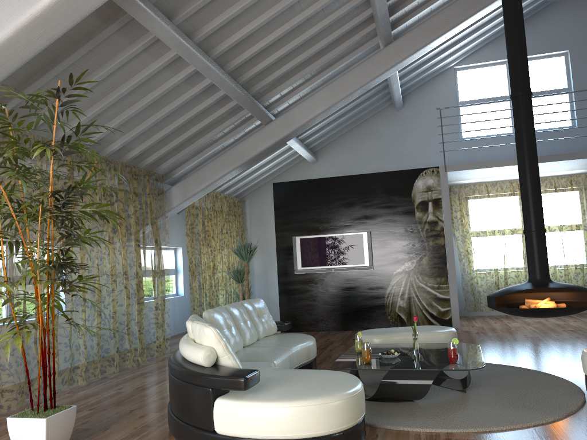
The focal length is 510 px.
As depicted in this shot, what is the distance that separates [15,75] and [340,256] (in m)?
5.54

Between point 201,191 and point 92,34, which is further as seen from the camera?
point 201,191

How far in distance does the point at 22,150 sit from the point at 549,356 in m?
5.38

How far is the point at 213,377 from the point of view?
3059 mm

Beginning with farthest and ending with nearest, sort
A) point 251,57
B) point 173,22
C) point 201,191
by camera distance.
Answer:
point 201,191 > point 251,57 > point 173,22

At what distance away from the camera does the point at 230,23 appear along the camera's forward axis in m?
5.24

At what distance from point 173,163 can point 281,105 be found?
1.81 meters

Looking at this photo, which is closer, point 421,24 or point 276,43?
point 276,43

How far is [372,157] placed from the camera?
33.5 ft

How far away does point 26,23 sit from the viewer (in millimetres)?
3189

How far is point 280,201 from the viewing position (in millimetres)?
8897

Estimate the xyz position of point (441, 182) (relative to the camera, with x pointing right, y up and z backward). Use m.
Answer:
(2.40, 0.61, -8.22)

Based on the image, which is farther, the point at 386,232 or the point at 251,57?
the point at 386,232

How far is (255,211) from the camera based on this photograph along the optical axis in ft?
35.3

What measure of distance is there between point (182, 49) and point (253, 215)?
244 inches

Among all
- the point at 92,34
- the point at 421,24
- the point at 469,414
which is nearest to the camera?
the point at 469,414

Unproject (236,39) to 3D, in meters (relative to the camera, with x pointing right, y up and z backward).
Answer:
(-0.61, 1.93, -5.44)

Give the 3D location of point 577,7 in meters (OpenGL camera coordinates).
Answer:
(5.29, 3.96, -9.46)

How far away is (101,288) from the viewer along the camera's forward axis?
9660 mm

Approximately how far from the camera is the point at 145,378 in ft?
18.2

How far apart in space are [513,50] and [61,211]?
5.31 m

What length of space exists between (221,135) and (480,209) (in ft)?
31.5

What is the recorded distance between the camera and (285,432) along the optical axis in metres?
2.85
